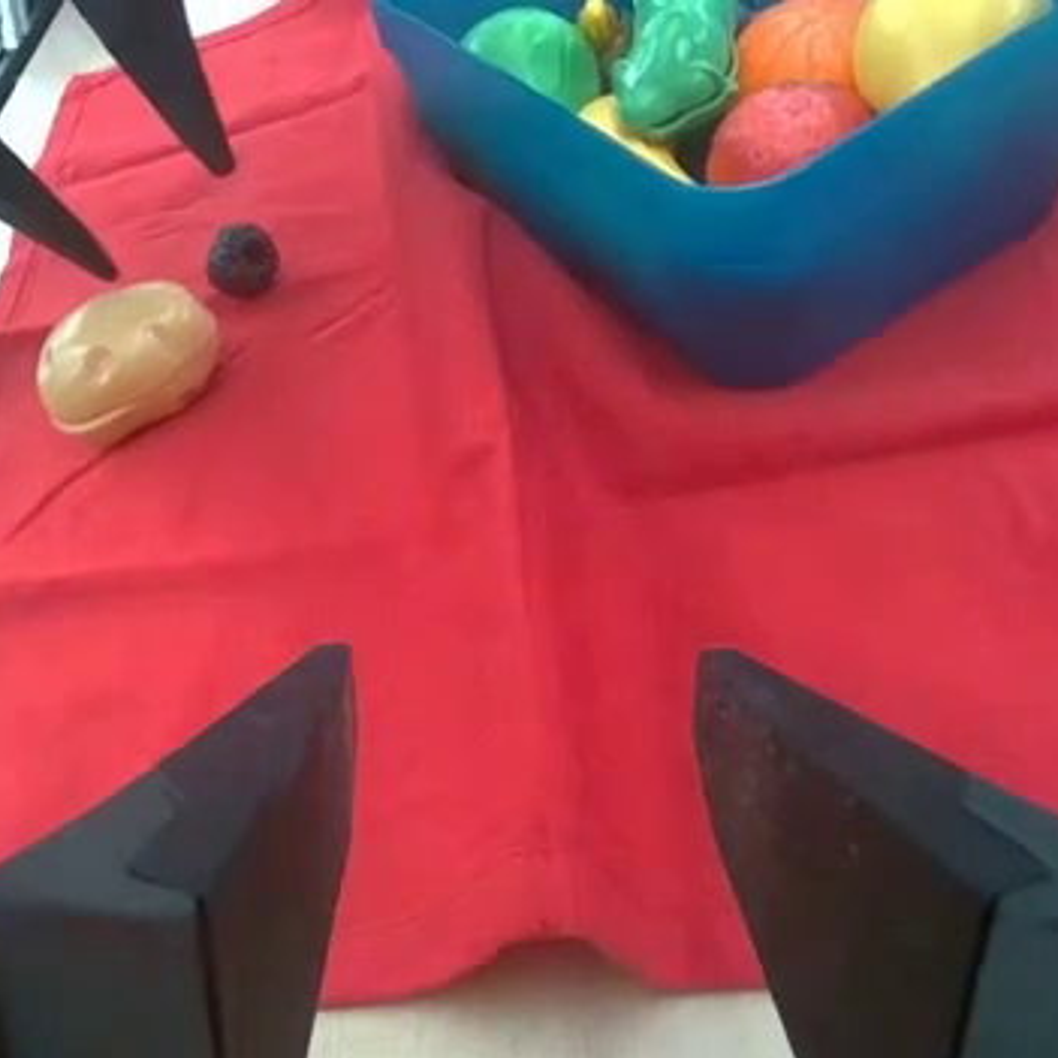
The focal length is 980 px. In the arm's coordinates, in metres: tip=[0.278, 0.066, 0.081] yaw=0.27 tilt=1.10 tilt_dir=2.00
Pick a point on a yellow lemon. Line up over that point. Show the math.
Yellow lemon: pixel (920, 46)
Where the gripper would land: (650, 949)
Error right in the picture ≈ 0.096 m
Error up in the picture ≈ 0.178 m
Picture right, in the arm's axes = (cos(yaw), sin(yaw)) = (cos(0.27), sin(0.27)) = (0.964, 0.267)
Picture up, in the arm's axes = (-sin(yaw), cos(yaw)) = (-0.267, 0.964)
Move = error right × picture right + error up × picture up = 0.096 × (0.964, 0.267) + 0.178 × (-0.267, 0.964) = (0.045, 0.197) m
Goal = tip + move = (0.278, 0.066) + (0.045, 0.197) = (0.323, 0.263) m
Distance to move = √(0.045² + 0.197²) = 0.202 m
Lined up before the move (within 0.02 m)? 0.202 ≥ 0.02, so no
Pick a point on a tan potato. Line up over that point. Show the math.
Tan potato: pixel (131, 351)
Where the gripper would land: (650, 949)
Error right in the picture ≈ -0.125 m
Error up in the picture ≈ 0.172 m
Picture right, in the arm's axes = (cos(yaw), sin(yaw)) = (cos(0.27), sin(0.27)) = (0.964, 0.267)
Picture up, in the arm's axes = (-sin(yaw), cos(yaw)) = (-0.267, 0.964)
Move = error right × picture right + error up × picture up = -0.125 × (0.964, 0.267) + 0.172 × (-0.267, 0.964) = (-0.166, 0.132) m
Goal = tip + move = (0.278, 0.066) + (-0.166, 0.132) = (0.112, 0.198) m
Distance to move = √((-0.166)² + 0.132²) = 0.212 m
Lined up before the move (within 0.02 m)? 0.212 ≥ 0.02, so no
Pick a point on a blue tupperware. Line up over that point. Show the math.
Blue tupperware: pixel (767, 269)
Where the gripper would land: (650, 949)
Error right in the picture ≈ 0.048 m
Error up in the picture ≈ 0.123 m
Picture right, in the arm's axes = (cos(yaw), sin(yaw)) = (cos(0.27), sin(0.27)) = (0.964, 0.267)
Picture up, in the arm's axes = (-sin(yaw), cos(yaw)) = (-0.267, 0.964)
Move = error right × picture right + error up × picture up = 0.048 × (0.964, 0.267) + 0.123 × (-0.267, 0.964) = (0.013, 0.131) m
Goal = tip + move = (0.278, 0.066) + (0.013, 0.131) = (0.291, 0.197) m
Distance to move = √(0.013² + 0.131²) = 0.132 m
Lined up before the move (within 0.02 m)? 0.132 ≥ 0.02, so no
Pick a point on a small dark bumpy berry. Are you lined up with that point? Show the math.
Small dark bumpy berry: pixel (245, 260)
Where the gripper would land: (650, 949)
Error right in the picture ≈ -0.101 m
Error up in the picture ≈ 0.227 m
Picture right, in the arm's axes = (cos(yaw), sin(yaw)) = (cos(0.27), sin(0.27)) = (0.964, 0.267)
Picture up, in the arm's axes = (-sin(yaw), cos(yaw)) = (-0.267, 0.964)
Move = error right × picture right + error up × picture up = -0.101 × (0.964, 0.267) + 0.227 × (-0.267, 0.964) = (-0.158, 0.192) m
Goal = tip + move = (0.278, 0.066) + (-0.158, 0.192) = (0.120, 0.258) m
Distance to move = √((-0.158)² + 0.192²) = 0.249 m
Lined up (within 0.02 m)? 0.249 ≥ 0.02, so no
